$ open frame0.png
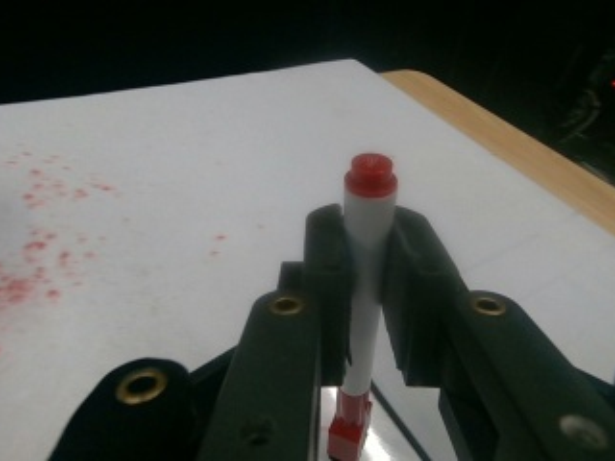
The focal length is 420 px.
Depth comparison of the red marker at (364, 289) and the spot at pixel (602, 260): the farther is the spot at pixel (602, 260).
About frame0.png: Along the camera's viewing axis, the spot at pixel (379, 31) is 118.6 cm out.
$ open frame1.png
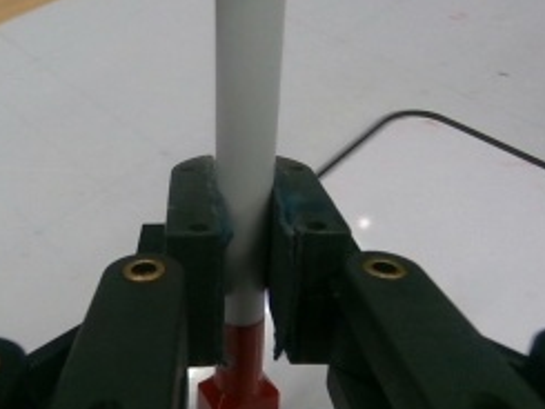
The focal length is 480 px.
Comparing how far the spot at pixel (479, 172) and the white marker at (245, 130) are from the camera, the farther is the spot at pixel (479, 172).
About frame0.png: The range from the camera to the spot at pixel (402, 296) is 8.0 cm.
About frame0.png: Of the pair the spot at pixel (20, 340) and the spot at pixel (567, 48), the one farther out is the spot at pixel (567, 48).
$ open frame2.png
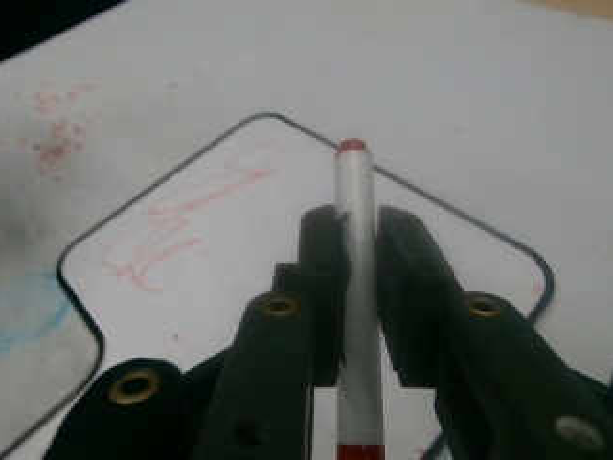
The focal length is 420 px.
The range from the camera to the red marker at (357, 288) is 9.5 cm.
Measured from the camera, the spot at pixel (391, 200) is 21.3 cm away.
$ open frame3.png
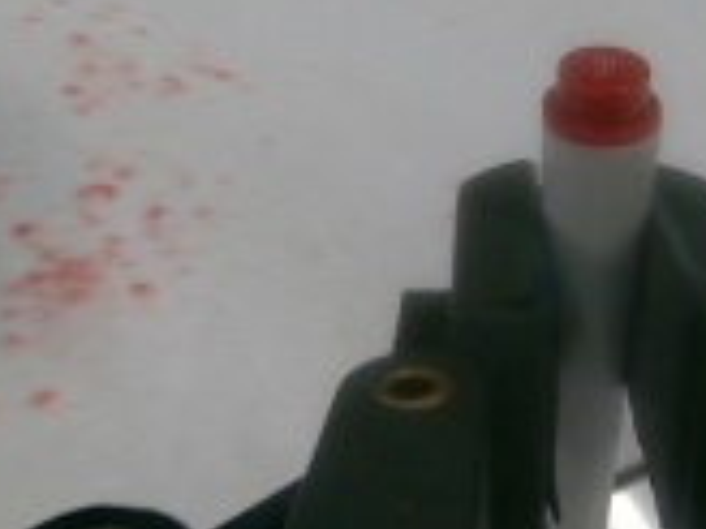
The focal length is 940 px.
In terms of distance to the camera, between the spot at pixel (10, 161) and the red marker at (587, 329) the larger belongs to the spot at pixel (10, 161).
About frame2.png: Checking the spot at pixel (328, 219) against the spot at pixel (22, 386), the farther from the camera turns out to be the spot at pixel (22, 386).
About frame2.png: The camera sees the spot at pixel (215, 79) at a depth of 32.2 cm.
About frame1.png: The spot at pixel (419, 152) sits 20.0 cm from the camera.
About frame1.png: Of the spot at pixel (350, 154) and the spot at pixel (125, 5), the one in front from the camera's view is the spot at pixel (350, 154).
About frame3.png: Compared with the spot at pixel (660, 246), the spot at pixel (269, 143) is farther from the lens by 17.1 cm.
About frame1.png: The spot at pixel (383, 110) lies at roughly 22.3 cm from the camera.
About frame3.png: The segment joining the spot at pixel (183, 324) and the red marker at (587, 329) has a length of 13.9 cm.
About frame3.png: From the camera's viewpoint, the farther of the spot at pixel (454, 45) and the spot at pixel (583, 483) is the spot at pixel (454, 45).
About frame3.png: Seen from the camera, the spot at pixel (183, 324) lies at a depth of 21.8 cm.
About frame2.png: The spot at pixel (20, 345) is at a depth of 20.6 cm.
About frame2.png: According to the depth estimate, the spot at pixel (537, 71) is 25.9 cm from the camera.
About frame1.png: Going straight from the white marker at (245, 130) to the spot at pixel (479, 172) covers 13.3 cm.
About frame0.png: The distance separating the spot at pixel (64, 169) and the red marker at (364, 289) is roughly 24.1 cm.
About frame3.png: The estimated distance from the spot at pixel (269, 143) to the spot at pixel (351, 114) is 2.4 cm.
